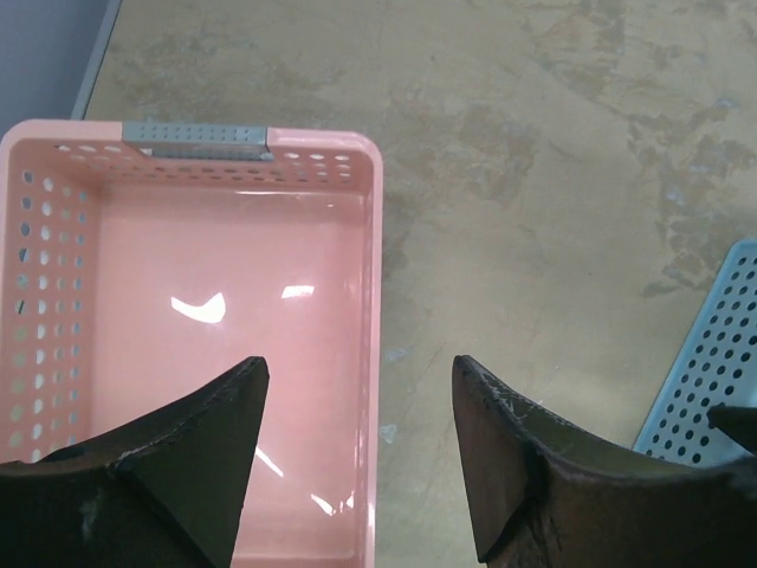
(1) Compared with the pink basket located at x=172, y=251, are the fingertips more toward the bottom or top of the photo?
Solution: The fingertips are nearer the bottom of the photo than the pink basket located at x=172, y=251.
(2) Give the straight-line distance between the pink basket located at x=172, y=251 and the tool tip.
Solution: Something like 28.1 centimeters.
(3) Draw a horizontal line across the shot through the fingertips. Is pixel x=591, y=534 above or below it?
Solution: In the shot, pixel x=591, y=534 is below the fingertips.
